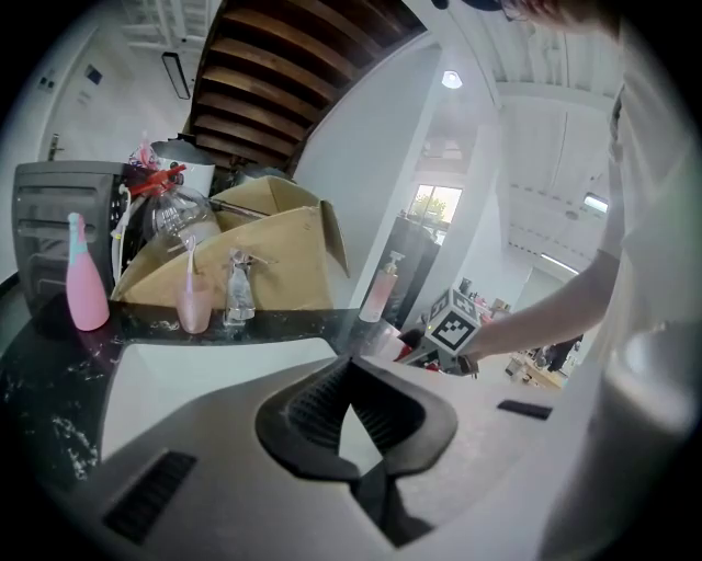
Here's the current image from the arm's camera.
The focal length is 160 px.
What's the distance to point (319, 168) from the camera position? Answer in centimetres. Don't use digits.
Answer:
One hundred forty-three centimetres.
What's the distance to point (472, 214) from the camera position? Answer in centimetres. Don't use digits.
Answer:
One hundred nineteen centimetres.
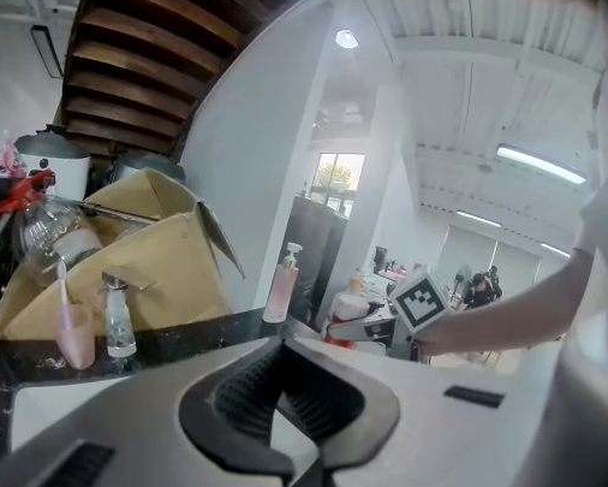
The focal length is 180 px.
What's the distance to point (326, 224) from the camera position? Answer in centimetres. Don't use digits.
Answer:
One hundred forty centimetres.
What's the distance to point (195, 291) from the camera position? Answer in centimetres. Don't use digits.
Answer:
Thirty-eight centimetres.
